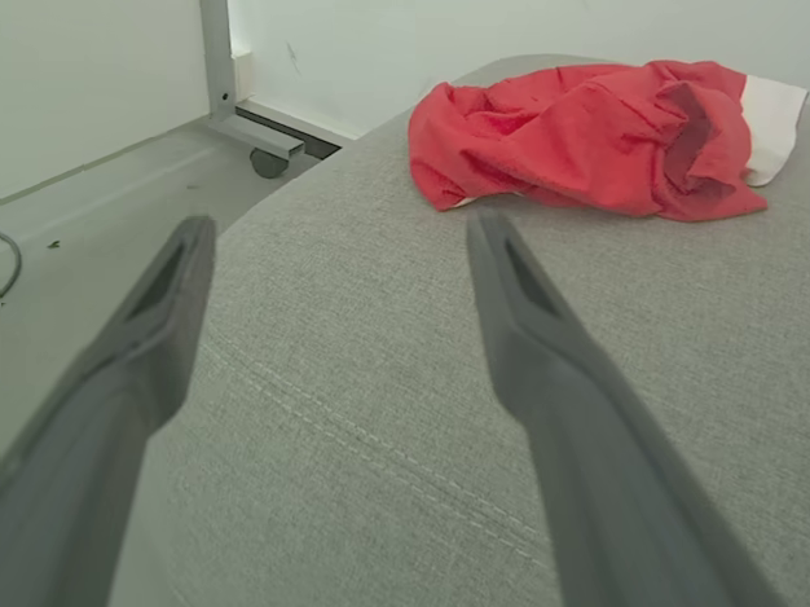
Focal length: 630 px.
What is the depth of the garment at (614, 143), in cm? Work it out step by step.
Real size: about 18.0 cm
Edges: (410, 151), (751, 138)
Size in the image = sqrt((751 - 410)^2 + (151 - 138)^2) = 341 px
Depth = focal length * real size / size in the image = 630 * 18.0 / 341 = 33.3 cm
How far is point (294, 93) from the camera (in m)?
1.08
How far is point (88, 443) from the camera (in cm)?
6.8
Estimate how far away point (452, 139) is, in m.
0.35
